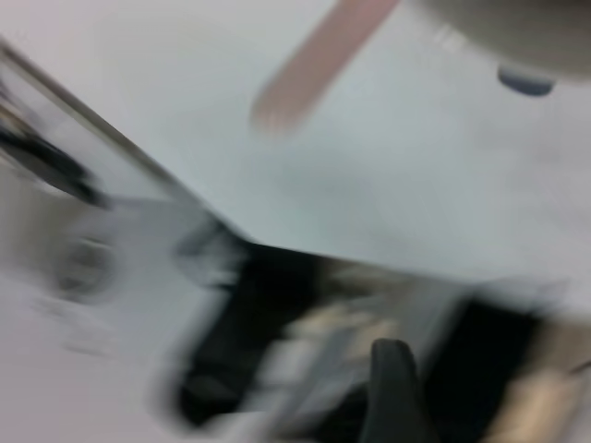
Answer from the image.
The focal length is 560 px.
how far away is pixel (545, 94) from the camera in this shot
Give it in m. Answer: I'd estimate 0.247 m.
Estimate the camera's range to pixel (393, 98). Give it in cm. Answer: Depth: 31.0 cm.
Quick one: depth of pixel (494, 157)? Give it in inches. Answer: Around 12.0 in.
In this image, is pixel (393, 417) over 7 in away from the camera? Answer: no
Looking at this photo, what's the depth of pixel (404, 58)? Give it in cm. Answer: Roughly 27.8 cm from the viewpoint.
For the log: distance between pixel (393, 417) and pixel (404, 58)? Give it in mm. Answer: Straight line: 222 mm.
